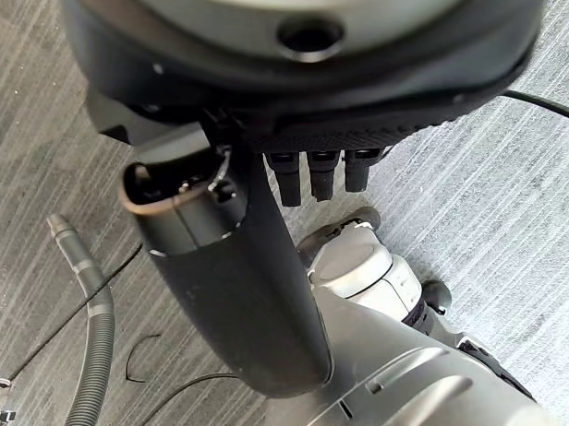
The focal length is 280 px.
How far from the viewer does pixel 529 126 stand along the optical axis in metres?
0.531

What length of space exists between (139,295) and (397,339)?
70.5 cm

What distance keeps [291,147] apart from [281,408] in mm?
142

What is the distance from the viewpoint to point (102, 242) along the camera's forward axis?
27.36 inches

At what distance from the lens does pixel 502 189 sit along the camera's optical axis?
549mm

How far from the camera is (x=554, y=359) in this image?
0.565 m

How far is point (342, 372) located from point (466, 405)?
5.5 centimetres

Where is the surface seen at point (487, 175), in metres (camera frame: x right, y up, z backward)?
(0.403, 0.074, -0.551)

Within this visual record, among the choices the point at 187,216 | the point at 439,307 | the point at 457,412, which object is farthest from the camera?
the point at 439,307

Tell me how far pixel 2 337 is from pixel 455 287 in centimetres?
119.8

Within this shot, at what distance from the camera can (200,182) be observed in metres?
0.063

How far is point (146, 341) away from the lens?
702 mm

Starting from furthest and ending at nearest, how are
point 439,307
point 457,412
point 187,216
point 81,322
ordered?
point 81,322 > point 439,307 > point 457,412 > point 187,216

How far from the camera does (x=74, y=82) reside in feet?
2.185

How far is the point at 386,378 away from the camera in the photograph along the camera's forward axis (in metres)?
0.124

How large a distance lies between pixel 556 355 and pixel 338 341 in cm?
70.9

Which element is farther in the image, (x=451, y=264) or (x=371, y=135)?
(x=451, y=264)

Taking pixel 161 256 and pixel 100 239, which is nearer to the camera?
pixel 161 256

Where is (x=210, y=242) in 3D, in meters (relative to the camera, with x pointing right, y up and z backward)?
(-0.018, -0.007, -0.067)

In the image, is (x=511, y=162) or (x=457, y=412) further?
(x=511, y=162)

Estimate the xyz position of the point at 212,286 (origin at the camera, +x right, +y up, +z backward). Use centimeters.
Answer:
(-1.9, -1.9, -7.3)

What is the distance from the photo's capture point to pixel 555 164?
0.531m

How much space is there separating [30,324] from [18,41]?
728mm
